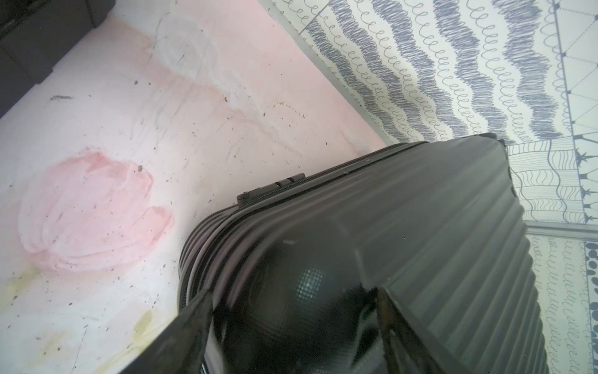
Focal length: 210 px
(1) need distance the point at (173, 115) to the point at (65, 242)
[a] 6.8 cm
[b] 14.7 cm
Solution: b
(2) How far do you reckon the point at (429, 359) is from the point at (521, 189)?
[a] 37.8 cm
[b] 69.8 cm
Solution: b
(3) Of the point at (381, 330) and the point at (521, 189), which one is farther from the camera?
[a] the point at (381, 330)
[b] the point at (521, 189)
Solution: b
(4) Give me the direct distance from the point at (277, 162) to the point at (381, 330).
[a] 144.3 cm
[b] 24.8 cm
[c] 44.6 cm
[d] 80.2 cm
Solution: b
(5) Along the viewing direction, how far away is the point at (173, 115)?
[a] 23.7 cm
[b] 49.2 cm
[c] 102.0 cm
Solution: a
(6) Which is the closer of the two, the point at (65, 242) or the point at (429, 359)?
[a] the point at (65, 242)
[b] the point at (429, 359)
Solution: b
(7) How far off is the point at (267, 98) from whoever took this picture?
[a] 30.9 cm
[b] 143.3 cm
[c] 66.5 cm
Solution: a
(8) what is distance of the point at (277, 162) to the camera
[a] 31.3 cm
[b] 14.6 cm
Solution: a
